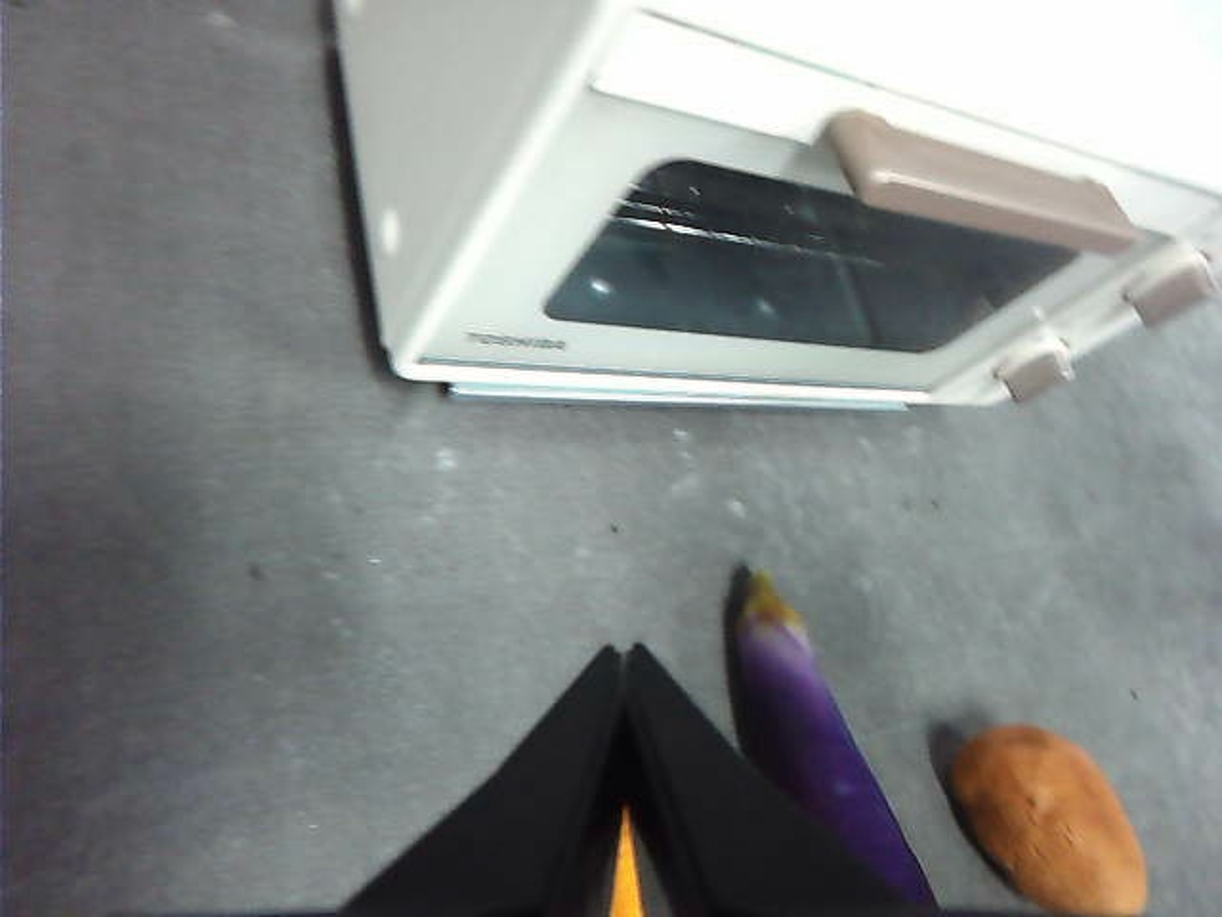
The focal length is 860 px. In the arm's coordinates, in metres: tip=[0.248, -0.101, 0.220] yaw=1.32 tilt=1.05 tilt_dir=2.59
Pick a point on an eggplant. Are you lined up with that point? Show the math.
Eggplant: at (820, 734)
Going straight down, the gripper lands at: (335, 892)
Error right in the image ≈ 0.167 m
Error up in the image ≈ 0.061 m
Image right, in the arm's axes = (cos(yaw), sin(yaw)) = (cos(1.32), sin(1.32)) = (0.248, 0.969)
Image up, in the arm's axes = (-sin(yaw), cos(yaw)) = (-0.969, 0.248)
Move = error right × image right + error up × image up = 0.167 × (0.248, 0.969) + 0.061 × (-0.969, 0.248) = (-0.018, 0.177) m
Target = tip + move = (0.248, -0.101) + (-0.018, 0.177) = (0.230, 0.076) m
Length of the move = √((-0.018)² + 0.177²) = 0.178 m
Lined up (within 0.02 m)? 0.178 ≥ 0.02, so no
